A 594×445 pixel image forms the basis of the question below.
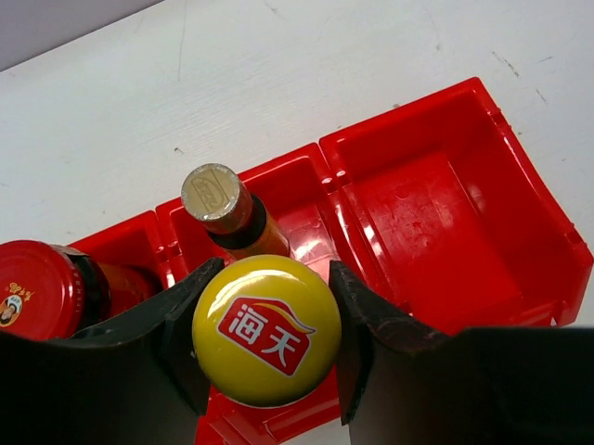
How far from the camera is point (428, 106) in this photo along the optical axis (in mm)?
246

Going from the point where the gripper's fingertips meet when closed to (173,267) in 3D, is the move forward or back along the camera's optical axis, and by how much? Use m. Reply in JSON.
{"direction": "forward", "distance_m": 0.091}

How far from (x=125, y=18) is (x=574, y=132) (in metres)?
0.45

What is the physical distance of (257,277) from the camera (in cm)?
9.4

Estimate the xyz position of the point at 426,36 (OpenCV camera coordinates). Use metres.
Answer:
(0.130, -0.181, 0.344)

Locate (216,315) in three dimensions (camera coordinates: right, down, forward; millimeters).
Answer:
(-18, 22, 91)

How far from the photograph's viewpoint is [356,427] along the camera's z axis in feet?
0.26

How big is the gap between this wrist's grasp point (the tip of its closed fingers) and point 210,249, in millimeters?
157

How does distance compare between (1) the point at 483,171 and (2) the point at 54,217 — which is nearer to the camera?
(1) the point at 483,171

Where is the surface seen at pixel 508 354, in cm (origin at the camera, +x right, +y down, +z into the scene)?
(1.9, 1.1, 3.2)

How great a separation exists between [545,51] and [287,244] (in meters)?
0.29

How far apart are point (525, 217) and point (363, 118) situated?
15.7 cm

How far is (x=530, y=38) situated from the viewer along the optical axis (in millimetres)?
334

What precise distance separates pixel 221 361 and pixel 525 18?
1.357 ft

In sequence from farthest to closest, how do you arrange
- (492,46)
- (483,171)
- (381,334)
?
(492,46)
(483,171)
(381,334)

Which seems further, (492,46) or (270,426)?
(492,46)

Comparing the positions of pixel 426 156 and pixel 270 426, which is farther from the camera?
pixel 426 156

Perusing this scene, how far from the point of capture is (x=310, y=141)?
1.087ft

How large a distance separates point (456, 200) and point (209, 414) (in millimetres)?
248

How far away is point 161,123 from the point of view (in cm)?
35.0

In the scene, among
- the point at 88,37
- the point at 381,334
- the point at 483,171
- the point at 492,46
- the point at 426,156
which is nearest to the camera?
the point at 381,334

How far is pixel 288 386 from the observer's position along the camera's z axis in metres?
0.09

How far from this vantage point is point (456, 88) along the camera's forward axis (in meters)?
0.24

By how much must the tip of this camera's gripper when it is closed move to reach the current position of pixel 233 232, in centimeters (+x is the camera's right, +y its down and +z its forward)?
(-2.3, -1.4, 3.6)

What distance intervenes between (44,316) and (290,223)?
0.622ft

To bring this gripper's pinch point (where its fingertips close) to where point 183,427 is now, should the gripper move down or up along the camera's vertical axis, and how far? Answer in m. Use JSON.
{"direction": "down", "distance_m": 0.036}

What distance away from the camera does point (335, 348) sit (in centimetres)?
9.4
